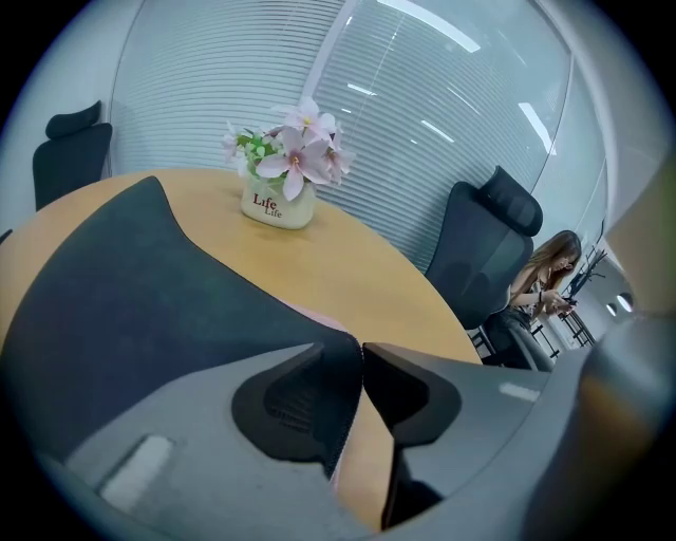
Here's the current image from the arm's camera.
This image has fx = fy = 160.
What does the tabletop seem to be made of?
The tabletop seems to be made of wood or a wood-look laminate.
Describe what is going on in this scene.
A gripper with black fingertips is at a rounded table, with a large, flat, dark item by its jaws. A pot of pale pink flowers stands on the table, and dark office chairs are placed around it. In the background there are glass panels with blinds, and a person with long hair is on the right, looking down.
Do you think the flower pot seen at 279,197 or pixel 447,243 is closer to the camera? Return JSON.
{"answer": "flower pot seen at 279,197"}
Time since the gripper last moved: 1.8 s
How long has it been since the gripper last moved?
It has been 1.8 seconds since the gripper last moved.
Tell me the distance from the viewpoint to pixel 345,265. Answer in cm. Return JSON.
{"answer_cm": 22.2}
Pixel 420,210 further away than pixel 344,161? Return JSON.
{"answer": true}
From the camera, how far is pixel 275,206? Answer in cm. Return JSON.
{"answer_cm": 22.0}
